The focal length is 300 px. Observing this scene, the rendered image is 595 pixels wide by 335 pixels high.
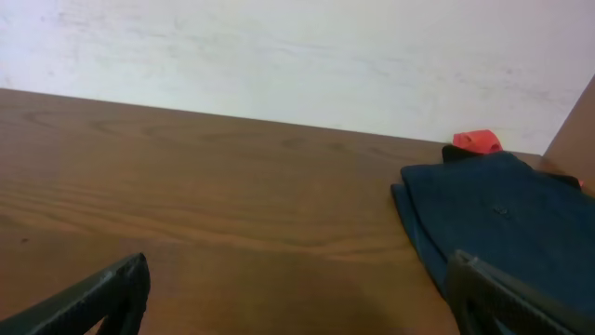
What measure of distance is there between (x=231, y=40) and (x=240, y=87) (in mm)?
82

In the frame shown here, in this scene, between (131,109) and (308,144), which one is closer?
(308,144)

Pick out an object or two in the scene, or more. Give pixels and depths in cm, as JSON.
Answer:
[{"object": "blue garment", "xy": [497, 223], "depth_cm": 34.7}]

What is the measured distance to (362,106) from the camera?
1.896 ft

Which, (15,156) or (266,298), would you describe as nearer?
(266,298)

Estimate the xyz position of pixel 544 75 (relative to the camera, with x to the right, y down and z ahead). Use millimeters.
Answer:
(451, -163, 539)

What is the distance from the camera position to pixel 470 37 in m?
0.511

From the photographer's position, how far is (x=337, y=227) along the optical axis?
36.5 cm

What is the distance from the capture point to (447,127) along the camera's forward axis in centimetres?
59.5

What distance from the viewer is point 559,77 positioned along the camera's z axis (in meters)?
0.541

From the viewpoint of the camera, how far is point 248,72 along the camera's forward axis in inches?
21.72

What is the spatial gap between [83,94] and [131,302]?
0.641m

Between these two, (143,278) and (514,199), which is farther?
(514,199)

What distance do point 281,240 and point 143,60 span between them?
0.434 m

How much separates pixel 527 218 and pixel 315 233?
0.253 meters

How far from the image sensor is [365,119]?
0.591 meters

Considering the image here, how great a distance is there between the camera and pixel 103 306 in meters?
0.075

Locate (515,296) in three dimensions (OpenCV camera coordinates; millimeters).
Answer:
(49, 29, 66)
